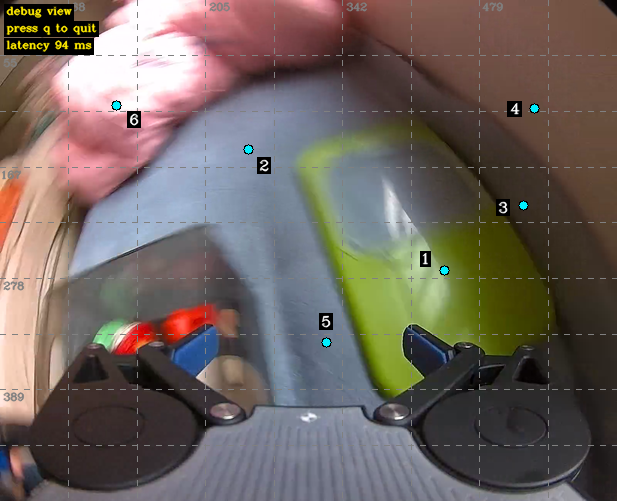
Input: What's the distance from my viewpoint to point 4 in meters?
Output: 0.198m.
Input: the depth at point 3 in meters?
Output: 0.261m.
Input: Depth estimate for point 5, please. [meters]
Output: 0.317m.
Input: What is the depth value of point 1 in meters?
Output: 0.299m.
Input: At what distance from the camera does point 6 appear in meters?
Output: 0.413m.
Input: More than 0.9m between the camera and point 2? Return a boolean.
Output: False
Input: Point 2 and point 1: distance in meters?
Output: 0.430m.
